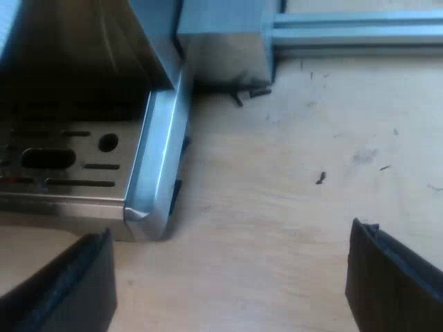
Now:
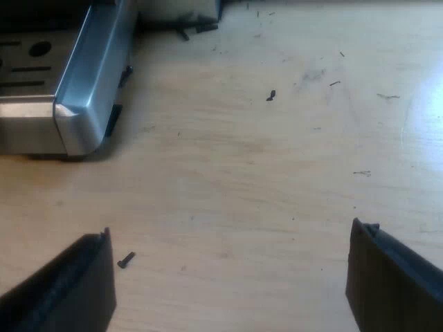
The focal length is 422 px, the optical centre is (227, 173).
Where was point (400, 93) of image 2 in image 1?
out of view
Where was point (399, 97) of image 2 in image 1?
out of view
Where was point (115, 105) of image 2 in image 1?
[175, 181]
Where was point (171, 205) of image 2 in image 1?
[225, 292]
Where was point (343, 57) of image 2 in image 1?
[396, 135]
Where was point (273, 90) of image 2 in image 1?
[323, 172]
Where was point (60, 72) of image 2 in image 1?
[127, 173]
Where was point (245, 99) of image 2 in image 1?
[295, 180]
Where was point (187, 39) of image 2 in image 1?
[241, 104]
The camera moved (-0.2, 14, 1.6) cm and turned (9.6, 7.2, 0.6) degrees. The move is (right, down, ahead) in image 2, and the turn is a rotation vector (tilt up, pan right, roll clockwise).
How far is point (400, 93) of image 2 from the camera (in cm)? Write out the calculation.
Match in image 1: out of view, so can't triangulate
Depth by eye ≈ 36.3 cm
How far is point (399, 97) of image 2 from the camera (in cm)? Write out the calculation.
Match in image 1: out of view, so can't triangulate
Depth by eye ≈ 36.2 cm
